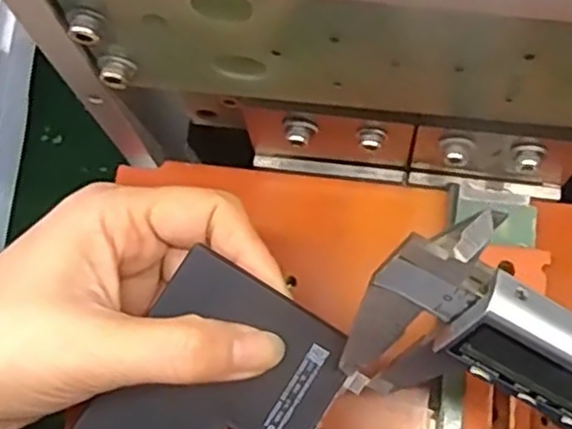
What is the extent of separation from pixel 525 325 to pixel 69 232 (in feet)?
0.450

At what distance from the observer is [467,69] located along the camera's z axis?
0.201 m

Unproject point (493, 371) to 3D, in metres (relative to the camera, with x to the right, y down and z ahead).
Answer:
(0.054, 0.041, 0.183)

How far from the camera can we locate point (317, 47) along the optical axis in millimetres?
202

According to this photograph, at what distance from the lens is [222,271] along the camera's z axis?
0.753 ft

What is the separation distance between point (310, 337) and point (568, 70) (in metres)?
0.108

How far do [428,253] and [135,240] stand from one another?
10.2cm

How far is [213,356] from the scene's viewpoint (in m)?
0.210

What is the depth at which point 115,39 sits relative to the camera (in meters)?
0.223

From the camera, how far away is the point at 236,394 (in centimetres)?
22.3

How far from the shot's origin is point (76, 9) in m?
0.202

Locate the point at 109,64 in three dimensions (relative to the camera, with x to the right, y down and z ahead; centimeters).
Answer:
(-5.3, -4.5, 22.7)

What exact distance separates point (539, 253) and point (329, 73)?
0.108 meters

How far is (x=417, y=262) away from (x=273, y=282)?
0.223 feet

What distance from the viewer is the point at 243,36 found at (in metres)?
0.202

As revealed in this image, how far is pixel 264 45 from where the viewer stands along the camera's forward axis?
0.206 m

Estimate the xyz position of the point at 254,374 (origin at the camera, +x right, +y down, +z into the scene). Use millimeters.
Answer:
(-9, 49, 221)
